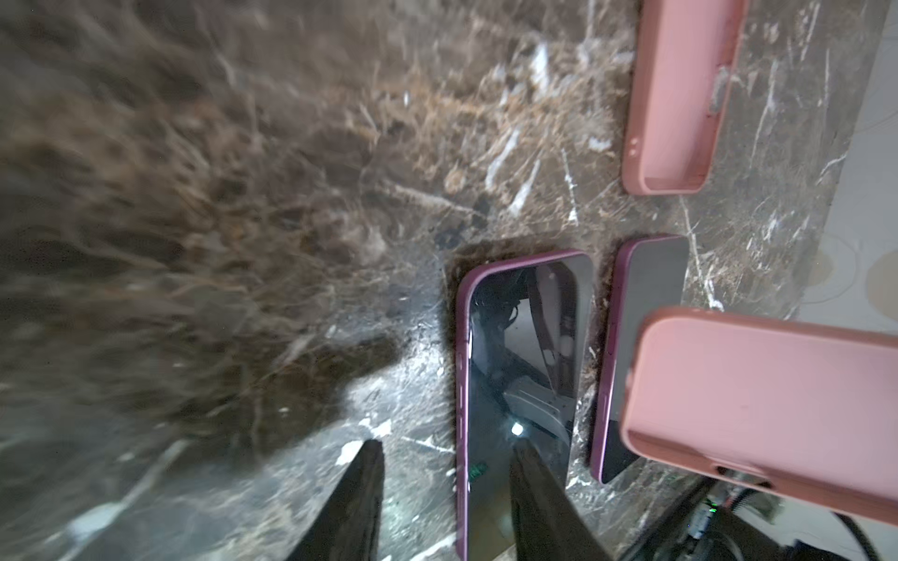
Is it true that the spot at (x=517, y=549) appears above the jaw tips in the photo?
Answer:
No.
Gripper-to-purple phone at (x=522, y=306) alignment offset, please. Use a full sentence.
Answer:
The alignment correction needed for the purple phone at (x=522, y=306) in the gripper's frame is 3.3cm right and 2.1cm up.
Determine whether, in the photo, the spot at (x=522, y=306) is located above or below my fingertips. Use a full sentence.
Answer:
In the photo, the spot at (x=522, y=306) is above the fingertips.
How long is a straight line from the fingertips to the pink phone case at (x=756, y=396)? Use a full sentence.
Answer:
Right now, the pink phone case at (x=756, y=396) is 13.6cm from the gripper tips.
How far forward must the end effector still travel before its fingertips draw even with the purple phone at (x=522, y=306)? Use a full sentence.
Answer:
The along-axis distance from the fingertips to the purple phone at (x=522, y=306) works out to 4.9cm.
